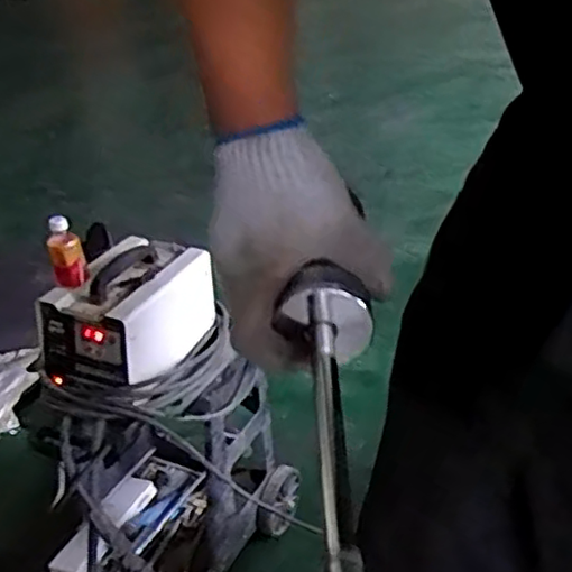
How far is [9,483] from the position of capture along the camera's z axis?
1.880m

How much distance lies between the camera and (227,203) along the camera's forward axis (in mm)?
446

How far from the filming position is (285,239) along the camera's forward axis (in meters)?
0.439

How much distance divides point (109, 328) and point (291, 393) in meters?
1.063

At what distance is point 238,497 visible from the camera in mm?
1691

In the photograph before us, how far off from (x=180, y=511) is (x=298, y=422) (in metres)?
0.575

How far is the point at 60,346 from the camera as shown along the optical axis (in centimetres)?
143.6

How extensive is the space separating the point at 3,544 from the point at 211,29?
160.0 cm

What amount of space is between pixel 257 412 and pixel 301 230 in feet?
4.196

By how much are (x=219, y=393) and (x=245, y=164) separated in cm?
111.5

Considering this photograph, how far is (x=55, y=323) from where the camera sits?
1427mm

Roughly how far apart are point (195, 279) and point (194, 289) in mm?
21

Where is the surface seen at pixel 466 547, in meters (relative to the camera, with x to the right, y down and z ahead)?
(0.165, 0.240, 0.622)

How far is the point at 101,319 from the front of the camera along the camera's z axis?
137.8 centimetres

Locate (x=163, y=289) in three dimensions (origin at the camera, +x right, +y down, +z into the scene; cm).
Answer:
(-23.7, 1.3, 144.5)

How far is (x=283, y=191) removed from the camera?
437 millimetres

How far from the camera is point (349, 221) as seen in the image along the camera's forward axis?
45.8 centimetres

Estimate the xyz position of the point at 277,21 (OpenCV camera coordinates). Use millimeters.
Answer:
(-3, -157, 464)
